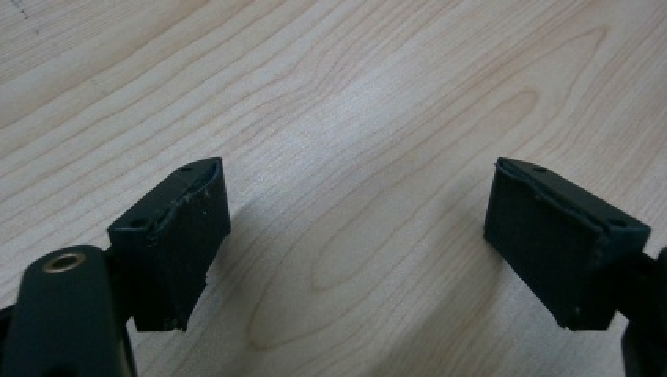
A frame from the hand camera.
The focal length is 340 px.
Q: Between point (634, 173) and point (192, 60), what's the distance (metres)? Format: JSON
A: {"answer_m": 0.159}
Q: What's the depth to point (156, 241) (metres)? Format: JSON
A: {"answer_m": 0.059}
Q: Is it point (634, 173) or point (192, 60) that's closer to the camera? Format: JSON
A: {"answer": "point (634, 173)"}
